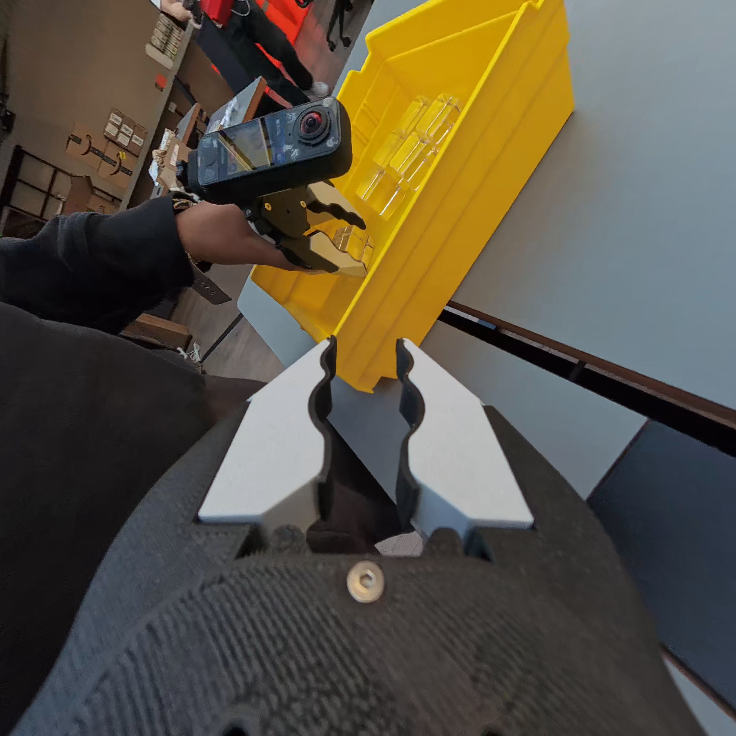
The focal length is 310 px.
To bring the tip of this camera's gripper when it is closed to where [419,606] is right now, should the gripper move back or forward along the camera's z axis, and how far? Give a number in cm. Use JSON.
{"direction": "back", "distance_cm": 10.6}

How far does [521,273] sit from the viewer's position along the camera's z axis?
24.0cm

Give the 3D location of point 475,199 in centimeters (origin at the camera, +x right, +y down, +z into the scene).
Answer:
(8.0, -12.6, 23.0)

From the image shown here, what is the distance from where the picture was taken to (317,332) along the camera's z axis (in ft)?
1.108

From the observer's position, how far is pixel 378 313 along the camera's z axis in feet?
0.749

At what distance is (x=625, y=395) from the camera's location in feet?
0.606

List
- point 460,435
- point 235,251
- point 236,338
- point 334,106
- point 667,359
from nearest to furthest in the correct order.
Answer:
point 460,435 → point 667,359 → point 334,106 → point 235,251 → point 236,338

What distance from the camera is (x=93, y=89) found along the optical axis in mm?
4498

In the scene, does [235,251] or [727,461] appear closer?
[727,461]

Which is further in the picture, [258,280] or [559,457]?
[258,280]

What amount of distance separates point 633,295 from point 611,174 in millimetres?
93

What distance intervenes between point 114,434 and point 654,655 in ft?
0.879

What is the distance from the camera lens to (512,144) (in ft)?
0.746

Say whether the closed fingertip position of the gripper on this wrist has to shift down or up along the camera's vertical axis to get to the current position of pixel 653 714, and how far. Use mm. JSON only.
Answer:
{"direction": "down", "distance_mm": 57}

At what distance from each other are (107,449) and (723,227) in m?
0.384

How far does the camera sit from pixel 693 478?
0.494ft

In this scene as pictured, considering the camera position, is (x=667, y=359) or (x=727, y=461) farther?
(x=667, y=359)

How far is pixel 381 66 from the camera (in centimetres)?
32.8

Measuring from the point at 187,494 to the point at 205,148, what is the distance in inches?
9.76

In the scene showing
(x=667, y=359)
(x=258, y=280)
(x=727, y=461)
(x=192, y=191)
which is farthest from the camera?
(x=258, y=280)

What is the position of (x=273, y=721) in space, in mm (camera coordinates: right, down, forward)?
(-11, 43, 37)

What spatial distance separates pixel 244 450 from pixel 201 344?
4070mm

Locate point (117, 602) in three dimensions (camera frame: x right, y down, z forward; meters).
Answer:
(-0.041, 0.038, 0.051)

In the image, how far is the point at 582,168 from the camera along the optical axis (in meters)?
0.229

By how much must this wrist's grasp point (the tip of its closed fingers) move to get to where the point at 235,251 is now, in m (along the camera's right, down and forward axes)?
(-0.131, -0.100, 0.152)

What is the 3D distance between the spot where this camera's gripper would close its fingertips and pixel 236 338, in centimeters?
305.0

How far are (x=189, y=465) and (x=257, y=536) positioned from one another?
2.6 centimetres
